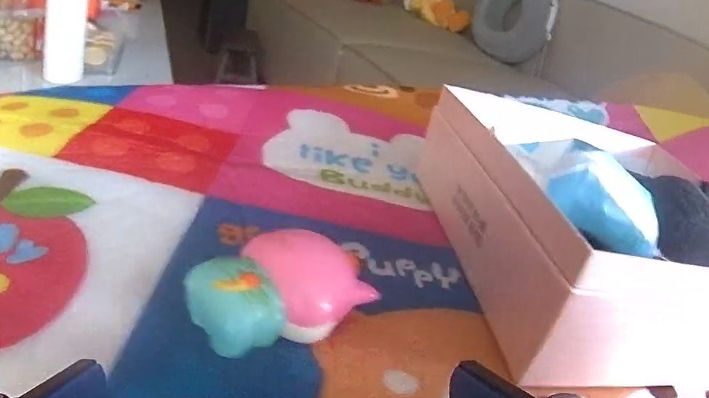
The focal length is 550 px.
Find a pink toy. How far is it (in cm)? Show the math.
Location: (311, 269)
Edges: (269, 231), (337, 324)
Size in pixels = √((337 - 269)² + (324 - 231)²) = 115 px
Real size ≈ 4.4 cm
Distance = focal length · real size / size in pixels = 550 · 4.4 / 115 = 21.0 cm
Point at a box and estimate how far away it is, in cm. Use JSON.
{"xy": [574, 316], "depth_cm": 18.3}
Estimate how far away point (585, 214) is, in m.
0.246
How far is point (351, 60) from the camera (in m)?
1.267
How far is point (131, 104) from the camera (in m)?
0.393
